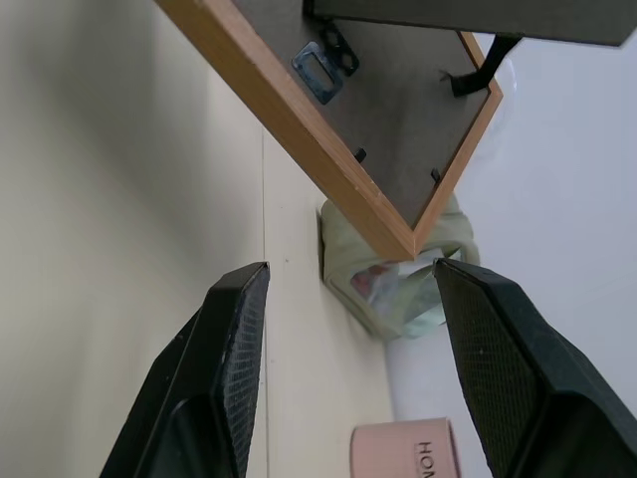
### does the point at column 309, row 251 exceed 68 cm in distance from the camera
Nope

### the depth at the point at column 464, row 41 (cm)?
24.5

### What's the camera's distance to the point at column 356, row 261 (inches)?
16.4

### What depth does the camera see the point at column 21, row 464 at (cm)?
12.0

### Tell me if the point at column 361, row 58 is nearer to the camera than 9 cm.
Nope

